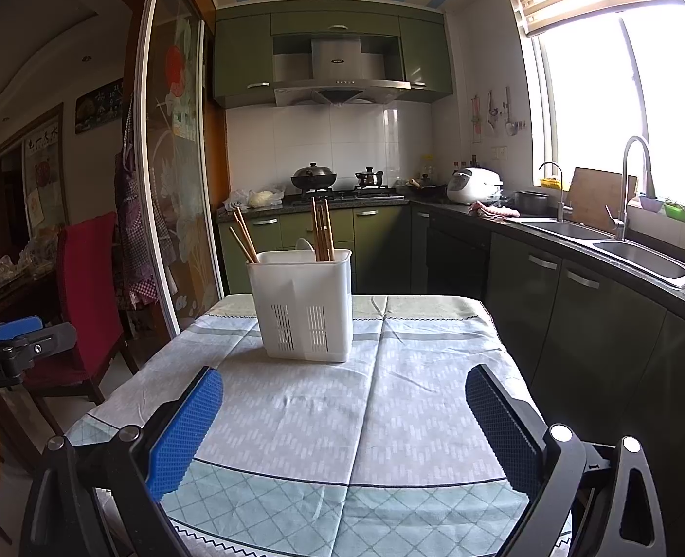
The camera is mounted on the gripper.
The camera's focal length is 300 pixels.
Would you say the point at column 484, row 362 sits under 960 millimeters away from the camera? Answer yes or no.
yes
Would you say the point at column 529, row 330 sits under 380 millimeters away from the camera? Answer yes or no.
no
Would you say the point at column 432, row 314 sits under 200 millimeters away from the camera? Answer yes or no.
no
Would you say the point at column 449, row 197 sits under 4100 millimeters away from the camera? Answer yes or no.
yes
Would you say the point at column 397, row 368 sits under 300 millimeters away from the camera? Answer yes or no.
no
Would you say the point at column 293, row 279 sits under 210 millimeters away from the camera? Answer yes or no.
no
